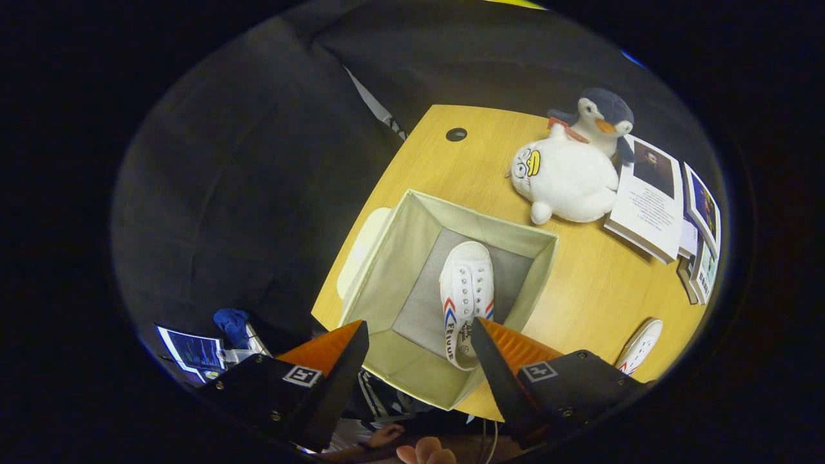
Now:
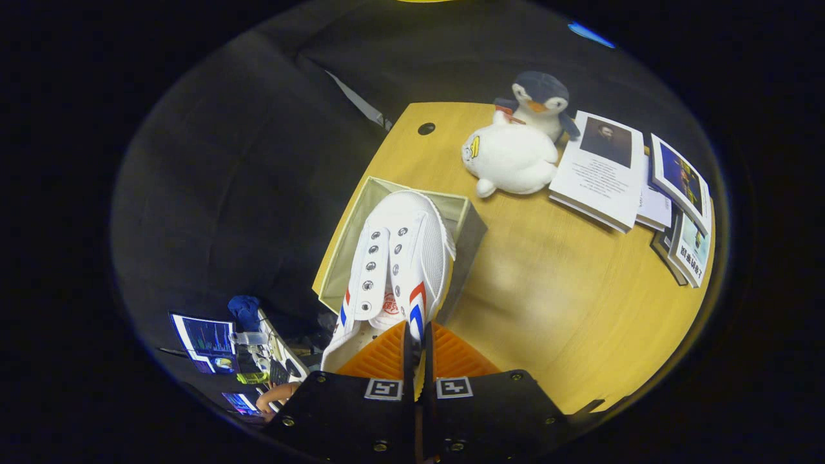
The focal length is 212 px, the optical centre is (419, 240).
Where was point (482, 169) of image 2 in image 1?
[541, 191]
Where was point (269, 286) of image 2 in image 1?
[259, 299]
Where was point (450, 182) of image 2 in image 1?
[492, 199]
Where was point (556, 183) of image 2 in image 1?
[616, 213]
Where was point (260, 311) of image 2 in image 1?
[248, 327]
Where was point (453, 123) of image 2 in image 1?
[488, 131]
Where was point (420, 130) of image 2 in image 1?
[449, 135]
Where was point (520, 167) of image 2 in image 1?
[587, 193]
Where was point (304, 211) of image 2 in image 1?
[301, 218]
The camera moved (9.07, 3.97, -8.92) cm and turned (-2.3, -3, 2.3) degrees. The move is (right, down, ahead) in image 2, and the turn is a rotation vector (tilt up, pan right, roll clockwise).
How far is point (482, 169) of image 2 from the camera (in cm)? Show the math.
Match in image 1: (541, 191)
Lens distortion: too large to triangulate
Estimated depth ~ 36.1 cm
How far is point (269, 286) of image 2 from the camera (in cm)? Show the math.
Match in image 1: (259, 299)
Lens distortion: too large to triangulate
Estimated depth ~ 87.2 cm
